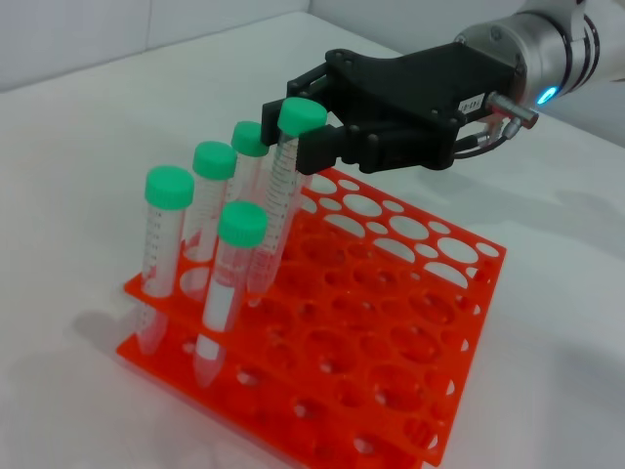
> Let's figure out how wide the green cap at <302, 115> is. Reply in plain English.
Something like 0.8 inches.
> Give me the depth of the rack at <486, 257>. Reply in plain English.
It's roughly 15.9 inches from the lens.
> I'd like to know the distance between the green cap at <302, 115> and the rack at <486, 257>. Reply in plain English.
About 7.6 inches.
